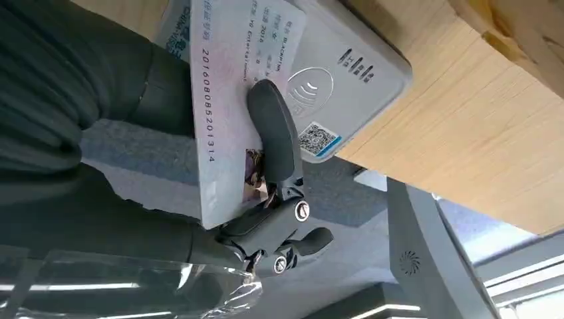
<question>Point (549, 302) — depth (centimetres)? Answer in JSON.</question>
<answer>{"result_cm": 295.5}</answer>
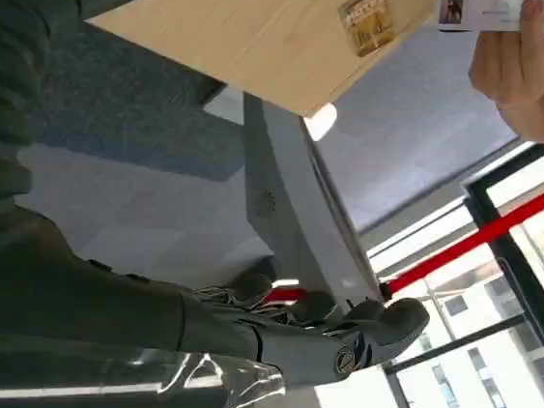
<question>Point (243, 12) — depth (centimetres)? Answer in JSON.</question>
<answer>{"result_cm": 43.7}</answer>
